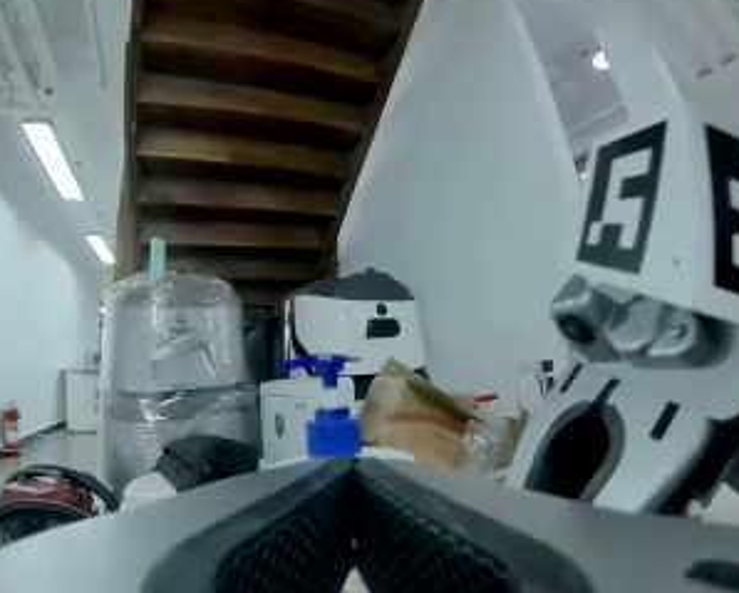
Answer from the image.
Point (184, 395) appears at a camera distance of 114.6 cm.
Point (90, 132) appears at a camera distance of 222.7 cm.
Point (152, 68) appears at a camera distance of 136.9 cm.
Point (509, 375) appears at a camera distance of 131.2 cm.
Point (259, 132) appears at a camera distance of 178.3 cm.
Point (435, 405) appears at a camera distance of 111.0 cm.
